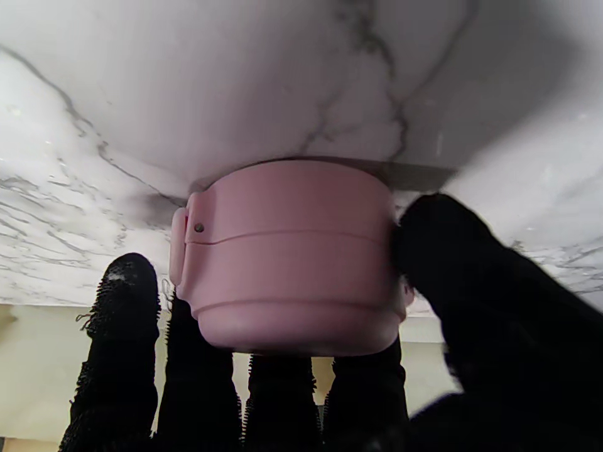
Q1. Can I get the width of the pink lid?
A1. A grasp on the pink lid requires a jaw opening of about 59 mm.

